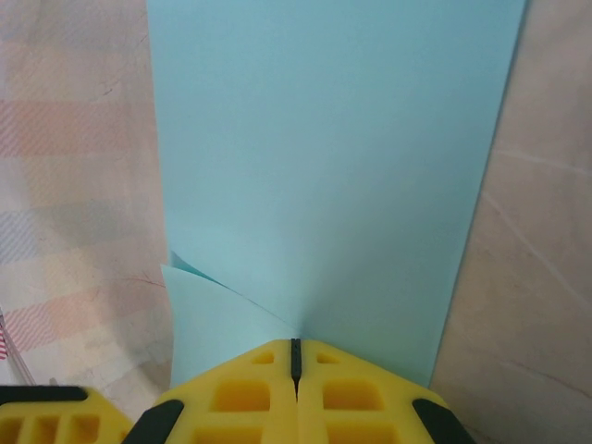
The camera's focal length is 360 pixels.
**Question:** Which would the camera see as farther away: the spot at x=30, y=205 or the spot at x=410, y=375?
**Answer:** The spot at x=30, y=205

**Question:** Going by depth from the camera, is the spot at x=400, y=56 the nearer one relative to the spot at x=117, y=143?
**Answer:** Yes

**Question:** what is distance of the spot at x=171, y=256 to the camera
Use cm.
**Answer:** 13.6 cm

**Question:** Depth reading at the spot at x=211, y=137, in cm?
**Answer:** 10.5 cm

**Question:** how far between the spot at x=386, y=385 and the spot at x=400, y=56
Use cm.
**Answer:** 5.9 cm

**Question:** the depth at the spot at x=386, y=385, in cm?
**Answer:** 6.7 cm

